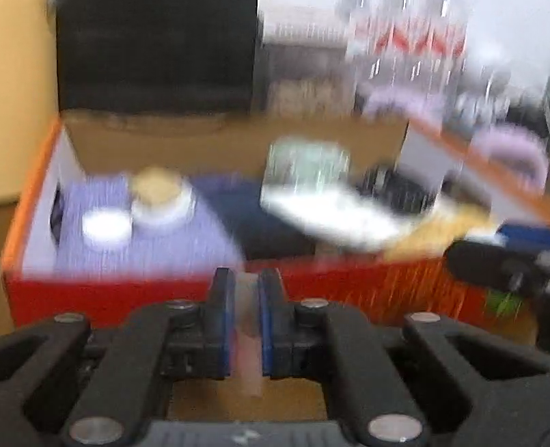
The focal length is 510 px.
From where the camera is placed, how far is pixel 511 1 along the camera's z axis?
26.86 inches

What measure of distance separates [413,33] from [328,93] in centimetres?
17.5

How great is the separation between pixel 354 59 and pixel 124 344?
505mm

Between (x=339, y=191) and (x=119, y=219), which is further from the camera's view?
(x=339, y=191)

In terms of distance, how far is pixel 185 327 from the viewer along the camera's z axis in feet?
0.335

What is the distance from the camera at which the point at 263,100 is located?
558mm

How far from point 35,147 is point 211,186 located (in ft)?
0.565

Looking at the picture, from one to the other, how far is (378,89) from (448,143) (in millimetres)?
242

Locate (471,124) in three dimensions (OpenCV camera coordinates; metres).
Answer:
(0.292, -0.140, 0.707)

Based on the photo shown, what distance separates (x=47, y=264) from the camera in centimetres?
25.4

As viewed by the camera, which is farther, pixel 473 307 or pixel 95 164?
pixel 95 164

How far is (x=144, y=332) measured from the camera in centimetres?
9.1

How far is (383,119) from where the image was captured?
46.1 centimetres

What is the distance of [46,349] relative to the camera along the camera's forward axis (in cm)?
8.2

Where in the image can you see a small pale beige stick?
[248, 346]

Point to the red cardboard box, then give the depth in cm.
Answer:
(115,291), 21.0 cm

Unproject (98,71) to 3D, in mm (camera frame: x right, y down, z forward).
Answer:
(-187, -158, 501)

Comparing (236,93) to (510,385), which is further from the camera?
(236,93)

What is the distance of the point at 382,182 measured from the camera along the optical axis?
0.335 metres
